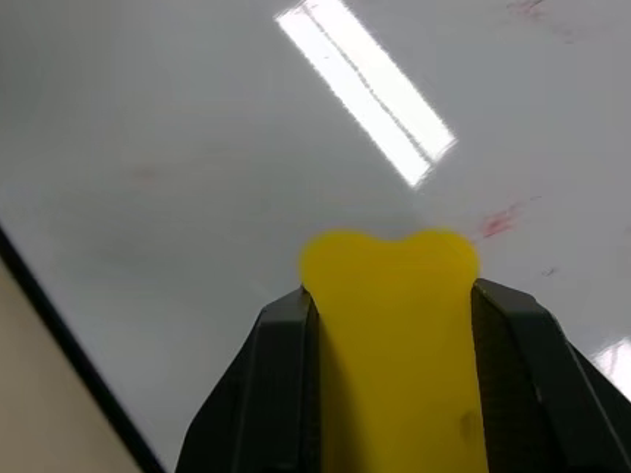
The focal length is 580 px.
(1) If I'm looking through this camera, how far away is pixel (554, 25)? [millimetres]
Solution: Maybe 120 mm.
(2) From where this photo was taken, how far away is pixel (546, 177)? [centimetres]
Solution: About 11.5 cm from the camera.
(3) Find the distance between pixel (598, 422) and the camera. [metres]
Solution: Estimated at 0.064 m.
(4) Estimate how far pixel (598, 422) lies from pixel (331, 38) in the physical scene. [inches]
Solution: It's about 3.7 in.
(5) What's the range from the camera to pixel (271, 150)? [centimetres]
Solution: The depth is 12.4 cm.
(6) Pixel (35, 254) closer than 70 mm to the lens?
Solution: nope
